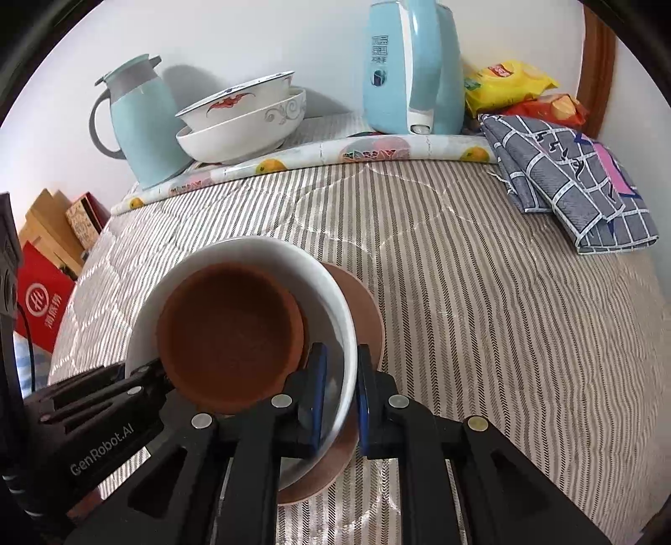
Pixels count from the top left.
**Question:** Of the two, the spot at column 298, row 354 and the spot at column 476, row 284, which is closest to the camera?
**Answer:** The spot at column 298, row 354.

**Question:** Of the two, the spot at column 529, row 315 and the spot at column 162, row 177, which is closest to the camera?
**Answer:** The spot at column 529, row 315.

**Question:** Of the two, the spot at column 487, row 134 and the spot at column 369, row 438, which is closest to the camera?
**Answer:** The spot at column 369, row 438.

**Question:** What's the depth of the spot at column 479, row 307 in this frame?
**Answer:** ~0.170 m.

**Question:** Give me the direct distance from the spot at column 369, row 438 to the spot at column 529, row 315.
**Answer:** ~0.168 m.

